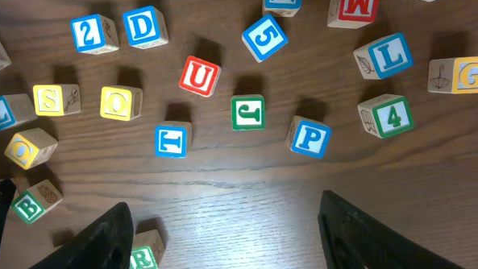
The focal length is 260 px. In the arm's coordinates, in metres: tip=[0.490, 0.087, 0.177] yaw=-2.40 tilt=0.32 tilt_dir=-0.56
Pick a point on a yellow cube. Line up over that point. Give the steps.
Yellow cube: at (32, 145)
Going straight down, the gripper lands at: (233, 136)
Offset right in the image ≈ -0.204 m
Offset up in the image ≈ -0.010 m
Image right, in the arm's axes = (cos(yaw), sin(yaw)) = (cos(-2.40), sin(-2.40)) = (-0.737, -0.675)
Image up, in the arm's axes = (-sin(yaw), cos(yaw)) = (0.675, -0.737)
Move = offset right × image right + offset up × image up = -0.204 × (-0.737, -0.675) + (-0.010) × (0.675, -0.737) = (0.144, 0.145) m
Target = tip + move = (0.490, 0.087) + (0.144, 0.145) = (0.634, 0.232) m
Length of the move = √(0.144² + 0.145²) = 0.204 m
Lined up already (within 0.02 m)? 0.204 ≥ 0.02, so no
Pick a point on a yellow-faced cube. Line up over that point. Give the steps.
Yellow-faced cube: at (122, 98)
Going straight down, the gripper lands at: (233, 136)
Offset right in the image ≈ -0.105 m
Offset up in the image ≈ 0.039 m
Image right, in the arm's axes = (cos(yaw), sin(yaw)) = (cos(-2.40), sin(-2.40)) = (-0.737, -0.675)
Image up, in the arm's axes = (-sin(yaw), cos(yaw)) = (0.675, -0.737)
Move = offset right × image right + offset up × image up = -0.105 × (-0.737, -0.675) + 0.039 × (0.675, -0.737) = (0.104, 0.042) m
Target = tip + move = (0.490, 0.087) + (0.104, 0.042) = (0.594, 0.129) m
Length of the move = √(0.104² + 0.042²) = 0.112 m
Lined up already (within 0.02 m)? 0.112 ≥ 0.02, so no
